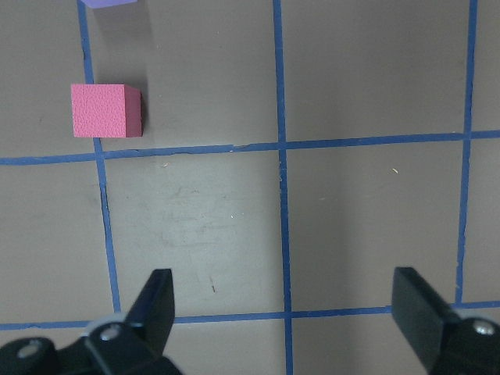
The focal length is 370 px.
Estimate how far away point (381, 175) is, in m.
0.481
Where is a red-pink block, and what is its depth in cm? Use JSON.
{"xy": [106, 109], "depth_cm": 40.9}
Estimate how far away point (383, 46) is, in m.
0.454
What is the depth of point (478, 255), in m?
0.499
